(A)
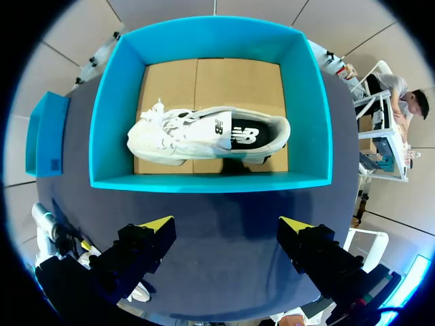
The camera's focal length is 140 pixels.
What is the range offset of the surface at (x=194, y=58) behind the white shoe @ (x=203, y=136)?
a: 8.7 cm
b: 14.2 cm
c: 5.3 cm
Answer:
a
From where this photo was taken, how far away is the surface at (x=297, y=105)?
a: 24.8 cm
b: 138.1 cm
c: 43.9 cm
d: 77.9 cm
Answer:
a
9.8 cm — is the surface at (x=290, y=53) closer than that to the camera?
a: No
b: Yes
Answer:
a
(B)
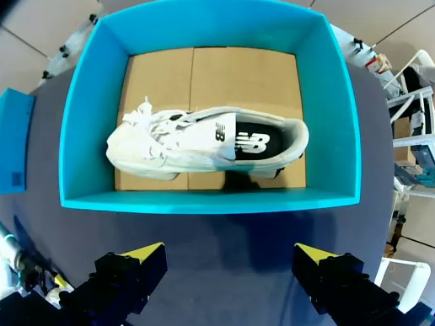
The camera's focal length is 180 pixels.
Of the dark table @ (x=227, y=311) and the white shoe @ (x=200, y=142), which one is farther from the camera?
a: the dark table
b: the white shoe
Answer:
a
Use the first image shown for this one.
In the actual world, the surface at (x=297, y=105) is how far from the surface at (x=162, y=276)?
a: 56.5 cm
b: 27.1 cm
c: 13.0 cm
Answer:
a
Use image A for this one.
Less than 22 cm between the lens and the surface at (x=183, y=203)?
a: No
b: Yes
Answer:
a
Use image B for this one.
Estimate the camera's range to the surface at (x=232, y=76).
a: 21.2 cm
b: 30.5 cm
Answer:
b
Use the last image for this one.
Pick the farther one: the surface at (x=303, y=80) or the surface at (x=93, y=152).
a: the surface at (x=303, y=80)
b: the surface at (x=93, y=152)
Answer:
a
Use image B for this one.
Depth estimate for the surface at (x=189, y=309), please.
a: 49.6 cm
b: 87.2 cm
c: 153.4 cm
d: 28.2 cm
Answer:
d
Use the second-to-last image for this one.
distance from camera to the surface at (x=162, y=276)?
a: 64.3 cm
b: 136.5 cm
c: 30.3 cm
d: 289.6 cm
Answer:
c
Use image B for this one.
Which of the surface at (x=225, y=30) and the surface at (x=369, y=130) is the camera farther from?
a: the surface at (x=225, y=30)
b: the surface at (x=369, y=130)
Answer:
b
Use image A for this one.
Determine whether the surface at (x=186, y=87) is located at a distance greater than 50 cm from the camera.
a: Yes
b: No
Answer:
b
